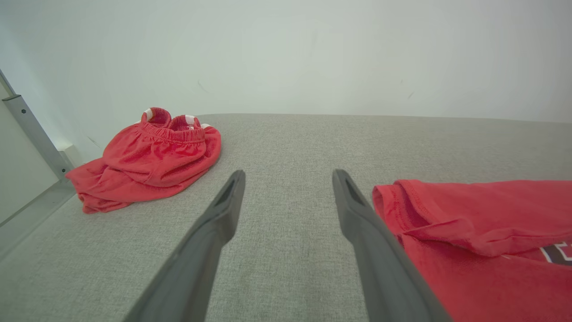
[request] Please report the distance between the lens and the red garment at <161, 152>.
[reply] 264 mm.
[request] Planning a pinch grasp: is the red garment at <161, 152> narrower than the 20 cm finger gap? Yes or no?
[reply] yes
